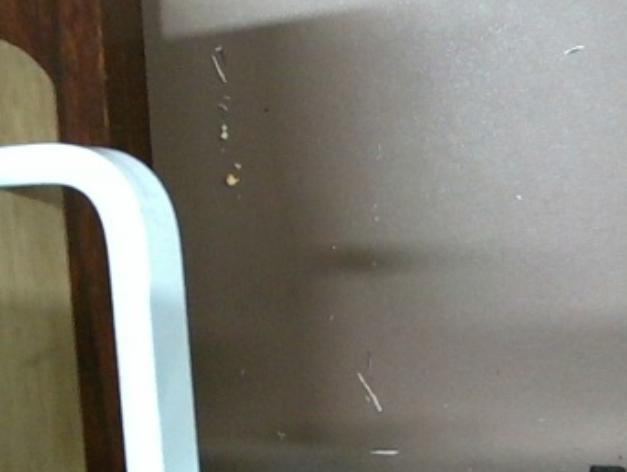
<question>How much extra distance from the camera does point (348, 341) have compared with the handle near (150, 372), in cm? Just the number.</question>
<answer>14.4</answer>
<question>what is distance of point (441, 460) to the camera
I need it in cm. Just the number.</question>
<answer>26.8</answer>
<question>I need the actual distance from point (543, 169) to the handle near (150, 372), not the on-screen one. I need it in cm. Just the number.</question>
<answer>16.2</answer>
<question>Of point (95, 35) and point (543, 169), which one is farther from the camera?</question>
<answer>point (543, 169)</answer>
<question>Could you figure out which of point (21, 112) and point (339, 383) is farther away?</question>
<answer>point (339, 383)</answer>
